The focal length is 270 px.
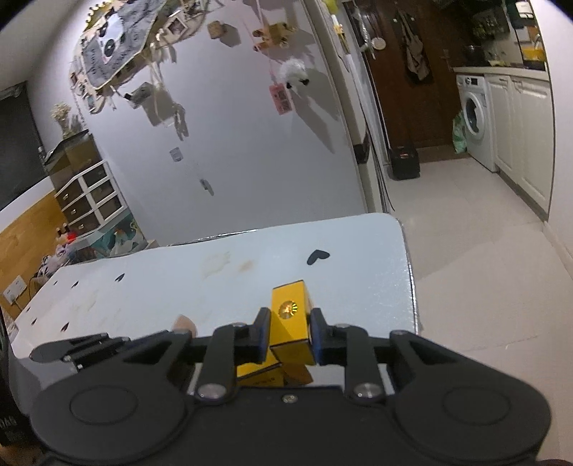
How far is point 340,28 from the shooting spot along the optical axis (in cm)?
91.4

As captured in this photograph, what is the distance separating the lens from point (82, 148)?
0.95m

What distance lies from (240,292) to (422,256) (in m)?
1.27

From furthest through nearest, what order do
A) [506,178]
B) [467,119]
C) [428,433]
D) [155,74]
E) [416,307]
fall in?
1. [467,119]
2. [506,178]
3. [155,74]
4. [416,307]
5. [428,433]

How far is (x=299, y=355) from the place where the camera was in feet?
0.39

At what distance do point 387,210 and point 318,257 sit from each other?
151.4cm

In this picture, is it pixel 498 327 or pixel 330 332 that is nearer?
pixel 330 332

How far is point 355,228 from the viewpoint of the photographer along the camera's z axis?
334 mm

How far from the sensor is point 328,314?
0.774 feet

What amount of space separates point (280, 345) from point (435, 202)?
1.94 m

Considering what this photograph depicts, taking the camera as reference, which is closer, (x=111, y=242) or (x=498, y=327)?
(x=498, y=327)

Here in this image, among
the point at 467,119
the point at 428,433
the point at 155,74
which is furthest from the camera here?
the point at 467,119

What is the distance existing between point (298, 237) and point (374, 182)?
2.666 feet

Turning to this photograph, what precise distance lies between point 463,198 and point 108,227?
7.323 feet

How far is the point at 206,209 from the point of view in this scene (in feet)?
3.62

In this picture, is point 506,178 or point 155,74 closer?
point 155,74

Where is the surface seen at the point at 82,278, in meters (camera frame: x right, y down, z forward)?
(-0.583, 0.083, 0.566)

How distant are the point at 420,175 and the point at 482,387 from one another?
95.52 inches

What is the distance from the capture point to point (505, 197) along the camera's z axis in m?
1.45

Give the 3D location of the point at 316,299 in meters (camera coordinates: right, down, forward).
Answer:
(0.023, 0.049, 0.258)

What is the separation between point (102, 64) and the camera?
734 millimetres

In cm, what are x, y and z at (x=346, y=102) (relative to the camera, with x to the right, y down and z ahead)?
(17.3, -46.9, 75.3)

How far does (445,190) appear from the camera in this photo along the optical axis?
178.0 cm
